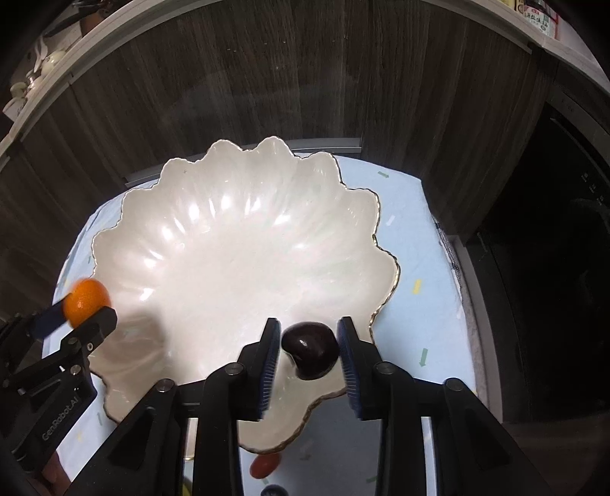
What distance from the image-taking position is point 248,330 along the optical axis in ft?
0.628

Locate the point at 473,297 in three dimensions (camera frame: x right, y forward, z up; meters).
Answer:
(0.550, 0.636, -0.115)

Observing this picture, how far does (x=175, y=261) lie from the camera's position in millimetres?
231

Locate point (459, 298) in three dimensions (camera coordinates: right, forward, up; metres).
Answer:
(0.141, 0.185, -0.034)

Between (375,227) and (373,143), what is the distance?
1.157ft

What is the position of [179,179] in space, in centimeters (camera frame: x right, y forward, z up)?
(-15.0, 23.2, 9.6)

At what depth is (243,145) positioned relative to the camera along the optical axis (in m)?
0.426

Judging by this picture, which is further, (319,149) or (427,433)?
(319,149)

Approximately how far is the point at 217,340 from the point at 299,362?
0.381ft

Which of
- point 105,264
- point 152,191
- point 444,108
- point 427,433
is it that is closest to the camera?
point 427,433

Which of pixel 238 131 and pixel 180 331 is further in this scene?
pixel 238 131

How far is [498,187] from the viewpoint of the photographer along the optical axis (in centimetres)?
45.2

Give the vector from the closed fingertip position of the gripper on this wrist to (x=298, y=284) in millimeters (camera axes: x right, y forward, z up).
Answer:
(-10, 81, 16)

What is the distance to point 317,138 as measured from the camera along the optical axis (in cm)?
42.5

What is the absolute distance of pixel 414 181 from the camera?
0.258 m

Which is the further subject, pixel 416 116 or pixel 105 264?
pixel 416 116

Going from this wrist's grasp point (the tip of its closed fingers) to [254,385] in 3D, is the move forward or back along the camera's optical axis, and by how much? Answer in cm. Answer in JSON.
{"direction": "back", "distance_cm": 6.1}

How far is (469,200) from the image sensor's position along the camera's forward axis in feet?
1.823

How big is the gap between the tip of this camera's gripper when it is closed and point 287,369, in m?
0.059

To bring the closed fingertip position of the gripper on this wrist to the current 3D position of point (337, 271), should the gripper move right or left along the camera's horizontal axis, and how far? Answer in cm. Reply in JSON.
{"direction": "right", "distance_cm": 2.4}

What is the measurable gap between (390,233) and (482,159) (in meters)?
0.459

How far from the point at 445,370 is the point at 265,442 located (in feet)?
0.493

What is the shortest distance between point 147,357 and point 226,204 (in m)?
0.183

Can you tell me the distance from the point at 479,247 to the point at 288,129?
0.643m

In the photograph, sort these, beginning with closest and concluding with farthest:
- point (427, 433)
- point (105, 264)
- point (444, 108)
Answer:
point (427, 433)
point (105, 264)
point (444, 108)

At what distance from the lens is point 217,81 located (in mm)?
297

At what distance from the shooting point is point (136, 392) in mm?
131
